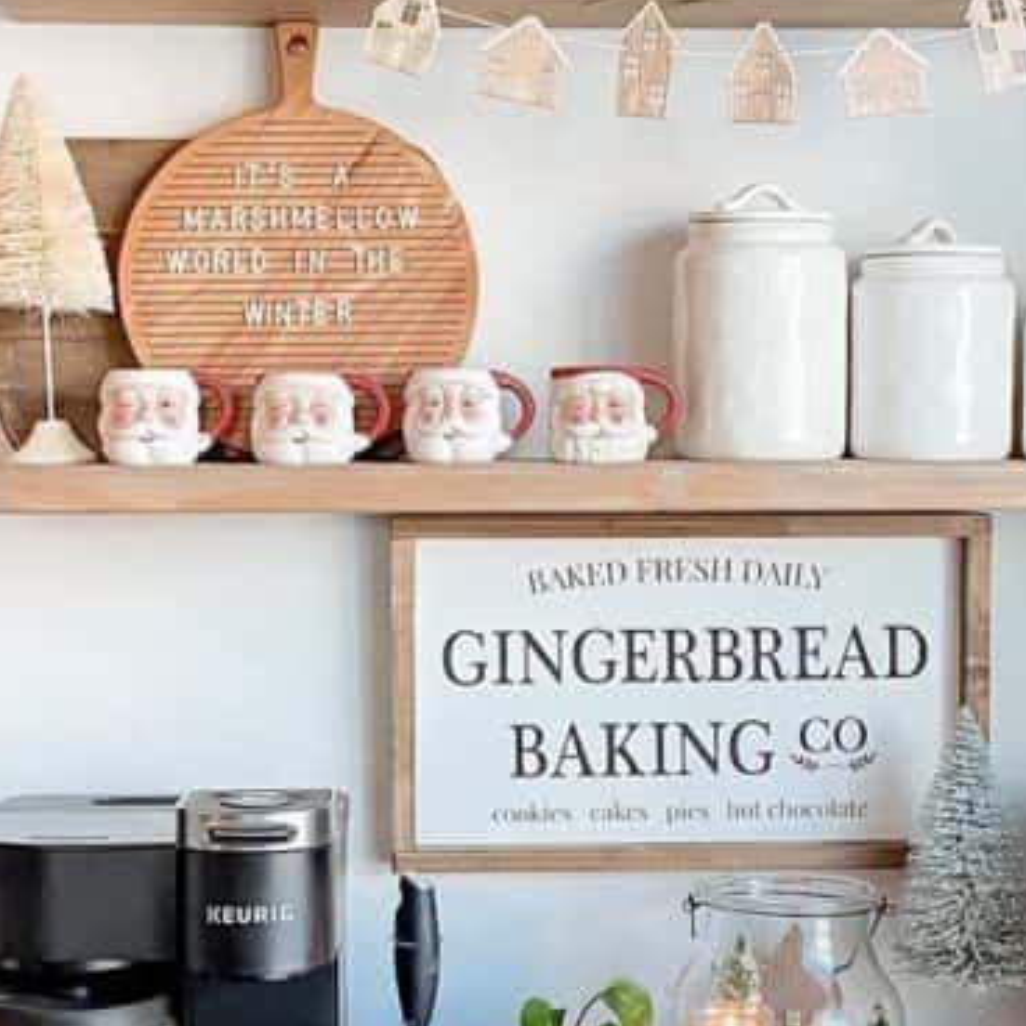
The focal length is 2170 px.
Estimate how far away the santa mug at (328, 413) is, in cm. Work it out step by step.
Edges: (247, 419), (391, 419)
Real span ≈ 12.6 cm
Span in the image = 391 - 247 = 144 px
Distance = focal length × real span / span in the image = 2170 × 12.6 / 144 = 189.9 cm
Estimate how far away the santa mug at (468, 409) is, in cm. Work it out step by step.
Edges: (401, 415), (536, 415)
Real span ≈ 11.8 cm
Span in the image = 536 - 401 = 135 px
Distance = focal length × real span / span in the image = 2170 × 11.8 / 135 = 189.7 cm
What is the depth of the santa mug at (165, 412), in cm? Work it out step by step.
Edges: (96, 418), (233, 418)
Real span ≈ 11.8 cm
Span in the image = 233 - 96 = 137 px
Distance = focal length × real span / span in the image = 2170 × 11.8 / 137 = 186.9 cm
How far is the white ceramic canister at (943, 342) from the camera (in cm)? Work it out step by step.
Edges: (932, 222), (932, 463)
Real span ≈ 21.5 cm
Span in the image = 463 - 222 = 241 px
Distance = focal length × real span / span in the image = 2170 × 21.5 / 241 = 193.6 cm
